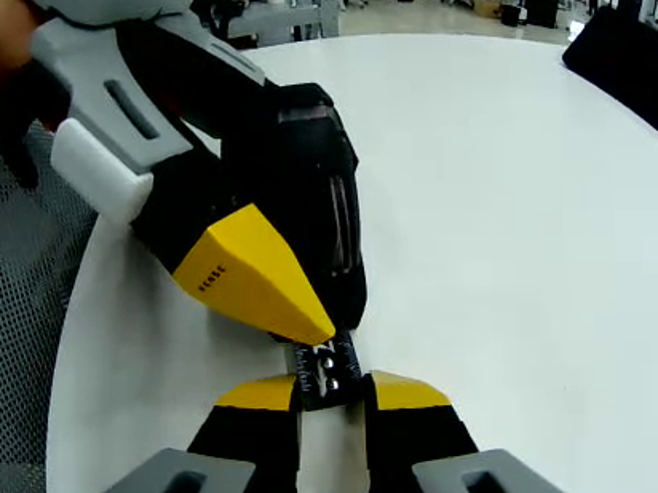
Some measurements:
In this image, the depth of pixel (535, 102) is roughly 28 cm.
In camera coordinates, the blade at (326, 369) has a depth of 12 cm.
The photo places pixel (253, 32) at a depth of 77 cm.
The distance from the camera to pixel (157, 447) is 11 cm.
